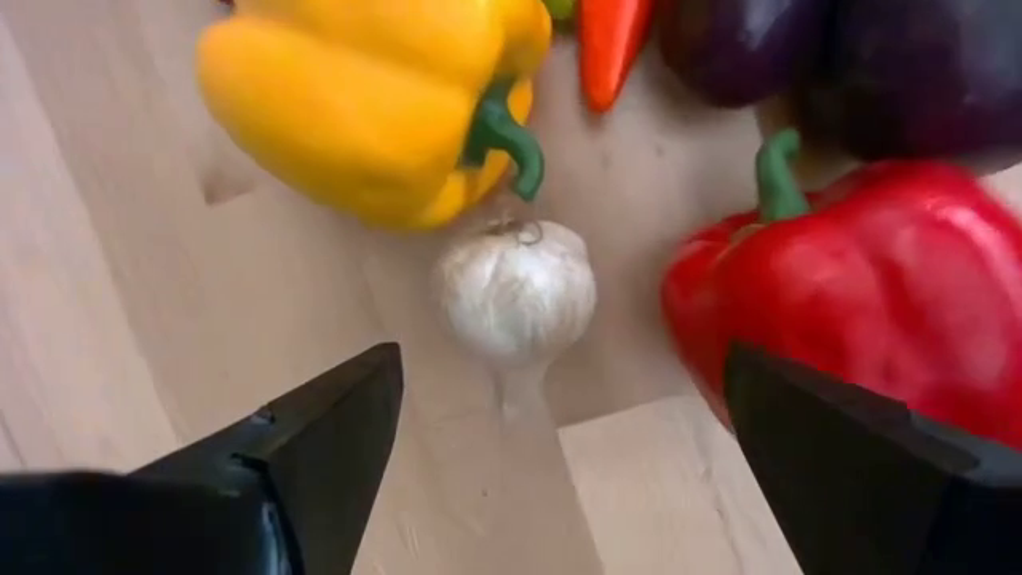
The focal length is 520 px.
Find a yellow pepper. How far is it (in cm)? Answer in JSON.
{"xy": [368, 93], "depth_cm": 11.7}
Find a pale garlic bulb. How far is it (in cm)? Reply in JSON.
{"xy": [513, 273], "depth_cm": 14.2}
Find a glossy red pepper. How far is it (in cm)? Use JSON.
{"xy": [864, 281], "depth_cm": 11.0}
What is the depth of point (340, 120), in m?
0.118
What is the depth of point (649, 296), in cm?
17.7
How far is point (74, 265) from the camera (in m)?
0.197
